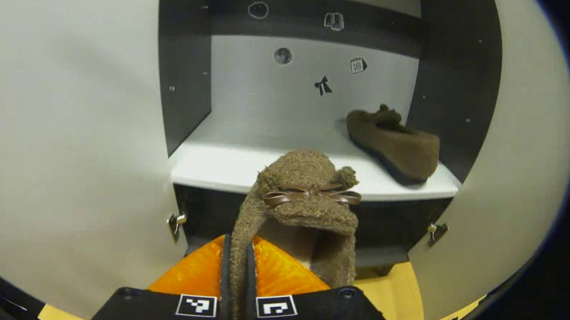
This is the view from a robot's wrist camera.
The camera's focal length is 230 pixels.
What is the distance between the camera and the cabinet shelf at (217,165)?
About 33.8 centimetres from the camera.
please estimate depth for the surface at (176,3)
23.0 centimetres.
The surface at (314,104) or the surface at (136,54): which one is nearer the camera?
The surface at (136,54) is closer.
Which is the more faraway one, the surface at (353,66) or the surface at (198,79)?
Probably the surface at (353,66).
What distance is the surface at (431,119) from the camera at?
Estimated at 44.0 centimetres.
I want to know how far the surface at (429,124) is from the camera.
About 44.8 centimetres.
Please compute the straight-line distance between the surface at (136,54) and the cabinet shelf at (217,165).
Just about 21.6 centimetres.
